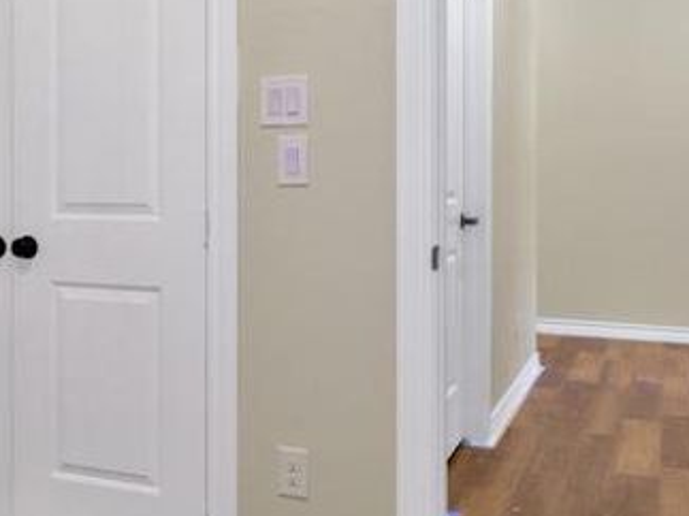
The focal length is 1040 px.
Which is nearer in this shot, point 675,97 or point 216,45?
point 216,45

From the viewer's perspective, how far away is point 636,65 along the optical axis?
714 centimetres

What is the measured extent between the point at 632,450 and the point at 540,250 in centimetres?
296

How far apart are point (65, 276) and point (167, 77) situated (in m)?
0.65

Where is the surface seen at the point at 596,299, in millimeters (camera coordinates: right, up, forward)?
(1580, -250, 7375)

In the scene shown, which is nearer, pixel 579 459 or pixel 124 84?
pixel 124 84

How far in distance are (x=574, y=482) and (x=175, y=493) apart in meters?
1.78

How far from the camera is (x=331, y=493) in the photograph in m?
2.71

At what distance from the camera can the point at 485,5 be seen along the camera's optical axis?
4.56 meters

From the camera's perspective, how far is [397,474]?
2.65 metres

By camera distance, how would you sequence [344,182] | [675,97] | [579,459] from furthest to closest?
[675,97]
[579,459]
[344,182]

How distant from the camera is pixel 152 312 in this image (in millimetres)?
2857

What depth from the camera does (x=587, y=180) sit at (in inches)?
288

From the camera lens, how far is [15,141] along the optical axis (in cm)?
293

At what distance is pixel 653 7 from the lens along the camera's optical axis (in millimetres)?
7096

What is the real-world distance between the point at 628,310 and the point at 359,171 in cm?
503

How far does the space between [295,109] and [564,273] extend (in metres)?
5.00

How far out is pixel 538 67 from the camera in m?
7.31

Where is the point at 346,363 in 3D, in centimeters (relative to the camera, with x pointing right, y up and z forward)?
(-1, -26, 268)

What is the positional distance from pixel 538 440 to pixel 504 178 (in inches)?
46.5

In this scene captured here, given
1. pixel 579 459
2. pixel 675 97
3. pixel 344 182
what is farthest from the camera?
pixel 675 97

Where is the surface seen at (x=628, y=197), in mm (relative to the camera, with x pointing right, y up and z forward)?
(1759, 414, 7239)

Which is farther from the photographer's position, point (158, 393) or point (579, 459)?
point (579, 459)
